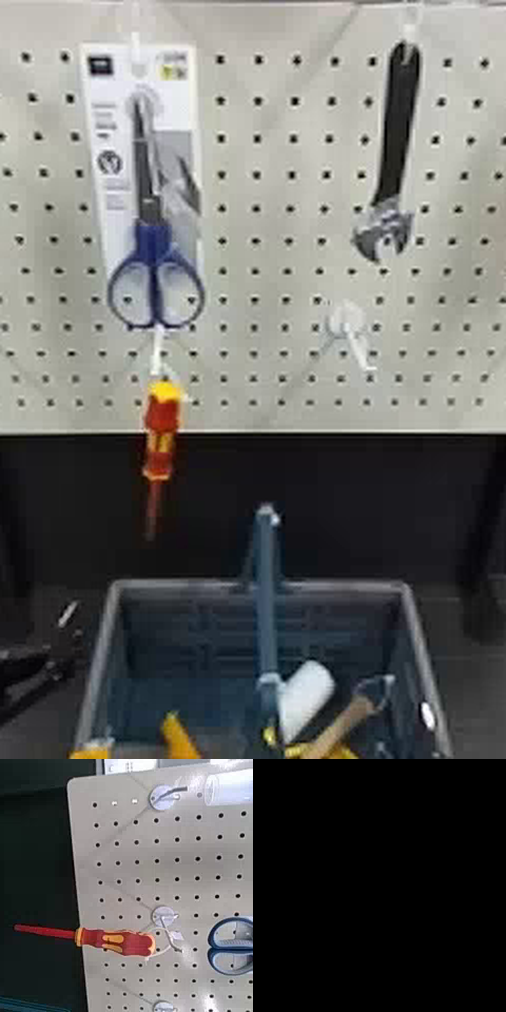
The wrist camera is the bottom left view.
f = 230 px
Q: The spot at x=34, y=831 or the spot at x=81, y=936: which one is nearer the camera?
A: the spot at x=81, y=936
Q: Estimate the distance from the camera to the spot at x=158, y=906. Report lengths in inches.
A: about 14.4 in
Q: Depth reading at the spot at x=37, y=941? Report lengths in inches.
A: about 15.7 in
